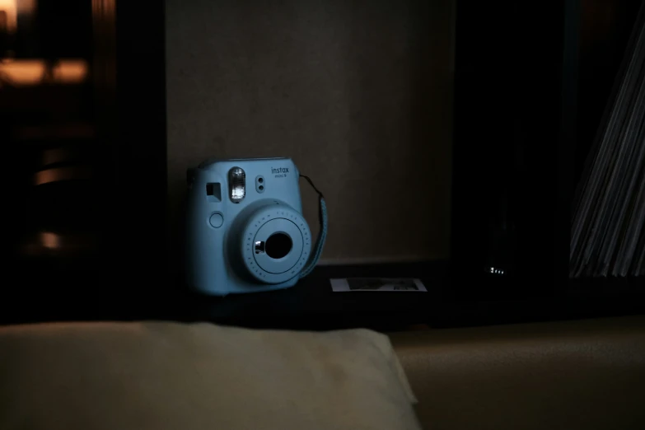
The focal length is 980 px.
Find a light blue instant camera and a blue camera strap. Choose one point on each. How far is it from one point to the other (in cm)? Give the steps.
Light blue instant camera: at (247, 227), depth ≈ 83.8 cm
Blue camera strap: at (320, 233), depth ≈ 88.6 cm
Gap across the image ≈ 6.3 cm
Depth gap = 88.6 - 83.8 = 4.8 cm
Straight-line distance = sqrt(gap across the image^2 + depth gap^2) = sqrt(6.3^2 + 4.8^2) = 7.9 cm
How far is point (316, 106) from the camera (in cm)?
98.4
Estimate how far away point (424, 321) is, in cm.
82.7
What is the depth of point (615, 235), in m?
0.931
